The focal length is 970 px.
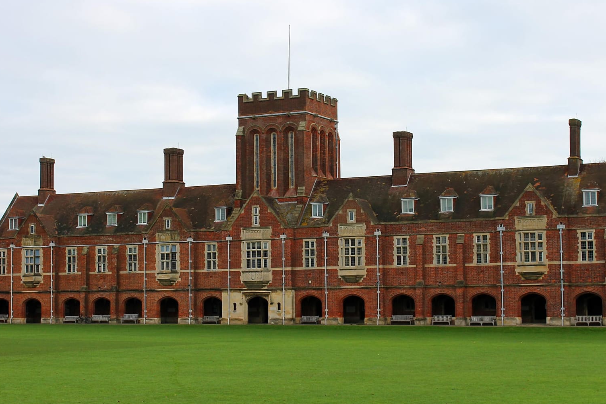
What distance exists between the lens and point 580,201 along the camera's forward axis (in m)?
56.1

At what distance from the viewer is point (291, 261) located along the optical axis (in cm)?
6316

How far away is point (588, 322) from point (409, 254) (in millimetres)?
11376

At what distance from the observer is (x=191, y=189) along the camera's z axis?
232 ft

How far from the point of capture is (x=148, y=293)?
66.9 meters

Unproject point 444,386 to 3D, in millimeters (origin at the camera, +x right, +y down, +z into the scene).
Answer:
(3136, 4088, 21623)

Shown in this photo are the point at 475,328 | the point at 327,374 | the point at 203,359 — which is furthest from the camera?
the point at 475,328

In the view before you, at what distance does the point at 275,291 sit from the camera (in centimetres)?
6337

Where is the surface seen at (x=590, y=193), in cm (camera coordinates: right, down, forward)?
(1634, -49, 5551)

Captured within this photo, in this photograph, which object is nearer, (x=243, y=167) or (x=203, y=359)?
(x=203, y=359)

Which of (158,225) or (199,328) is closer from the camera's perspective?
(199,328)

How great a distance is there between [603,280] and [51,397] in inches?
1607

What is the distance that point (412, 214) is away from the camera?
60589 mm

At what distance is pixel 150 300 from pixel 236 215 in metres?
8.55

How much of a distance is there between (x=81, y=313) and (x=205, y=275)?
33.0ft

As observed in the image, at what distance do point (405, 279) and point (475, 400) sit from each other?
1600 inches

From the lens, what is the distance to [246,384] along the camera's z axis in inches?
877

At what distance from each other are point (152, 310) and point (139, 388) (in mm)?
45636

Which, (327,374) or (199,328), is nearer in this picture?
(327,374)

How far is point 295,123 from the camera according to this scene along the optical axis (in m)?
66.4

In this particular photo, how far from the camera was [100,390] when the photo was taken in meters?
21.3

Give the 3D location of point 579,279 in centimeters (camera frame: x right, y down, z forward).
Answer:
(1562, 435, 5507)

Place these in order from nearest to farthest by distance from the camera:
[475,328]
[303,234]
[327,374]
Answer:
[327,374], [475,328], [303,234]
